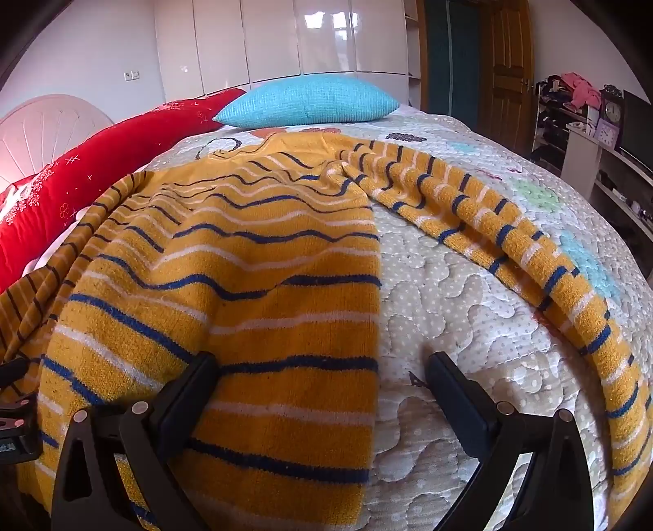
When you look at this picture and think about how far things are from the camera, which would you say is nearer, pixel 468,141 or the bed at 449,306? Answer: The bed at 449,306
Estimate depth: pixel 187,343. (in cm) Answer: Roughly 9.3 centimetres
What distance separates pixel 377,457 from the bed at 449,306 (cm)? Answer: Roughly 8.3 centimetres
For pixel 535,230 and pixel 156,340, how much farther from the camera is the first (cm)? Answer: Roughly 5.1 centimetres
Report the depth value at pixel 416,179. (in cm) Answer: Roughly 18.1 centimetres
